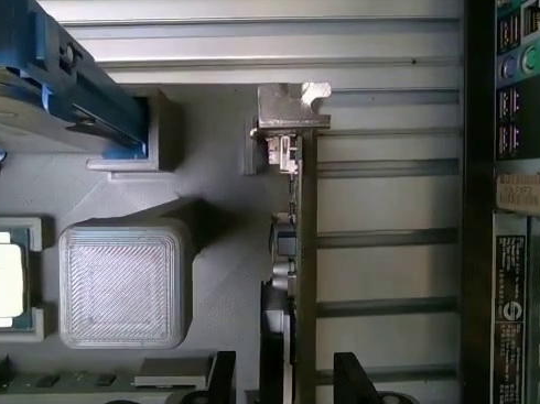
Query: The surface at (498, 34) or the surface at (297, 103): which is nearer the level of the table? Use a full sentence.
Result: The one that's lower is the surface at (498, 34).
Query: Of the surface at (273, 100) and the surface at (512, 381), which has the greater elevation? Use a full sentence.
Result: Of the surface at (273, 100) and the surface at (512, 381), the surface at (273, 100) is higher.
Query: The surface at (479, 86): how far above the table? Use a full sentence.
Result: The surface at (479, 86) is 2.2 cm above the table.
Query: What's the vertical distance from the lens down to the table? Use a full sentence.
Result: The lens's height over the table is 24.0 cm.
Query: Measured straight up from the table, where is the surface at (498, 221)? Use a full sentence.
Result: Relative to the table, the height of the surface at (498, 221) is 2.1 cm.
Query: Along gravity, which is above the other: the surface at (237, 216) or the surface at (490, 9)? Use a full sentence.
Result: Of the surface at (237, 216) and the surface at (490, 9), the surface at (490, 9) is higher.
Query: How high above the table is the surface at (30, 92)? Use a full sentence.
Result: Relative to the table, the height of the surface at (30, 92) is 13.2 cm.
